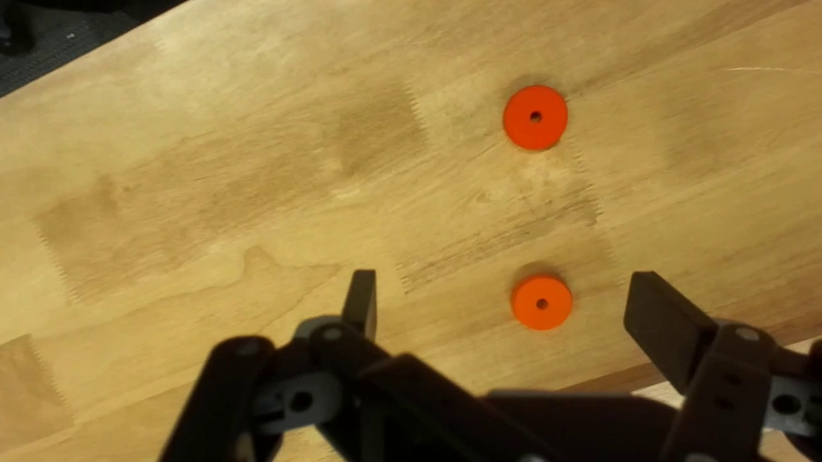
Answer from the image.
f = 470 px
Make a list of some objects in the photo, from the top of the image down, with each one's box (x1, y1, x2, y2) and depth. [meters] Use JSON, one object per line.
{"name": "orange round disc", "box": [503, 85, 568, 150], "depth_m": 0.280}
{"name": "orange round disc", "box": [511, 275, 572, 330], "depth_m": 0.296}

